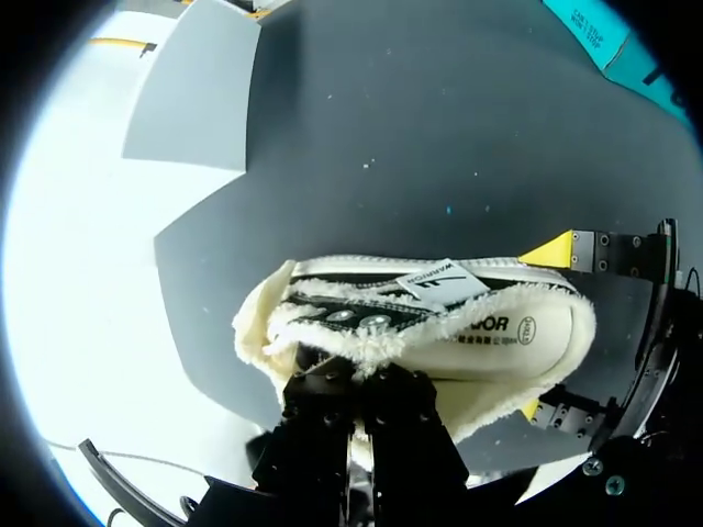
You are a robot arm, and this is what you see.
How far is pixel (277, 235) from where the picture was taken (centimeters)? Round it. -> 20 centimeters.
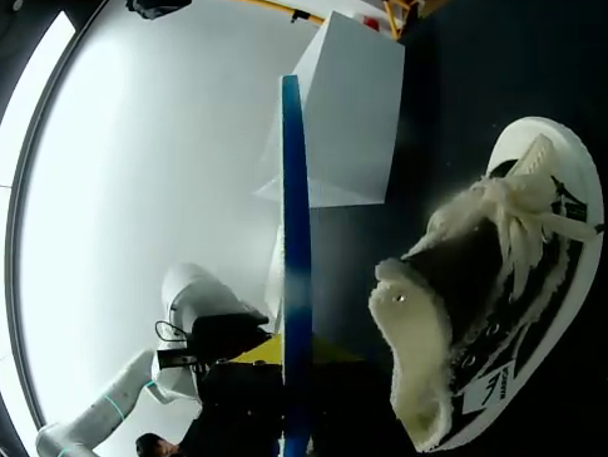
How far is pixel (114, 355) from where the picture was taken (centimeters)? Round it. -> 128 centimeters.
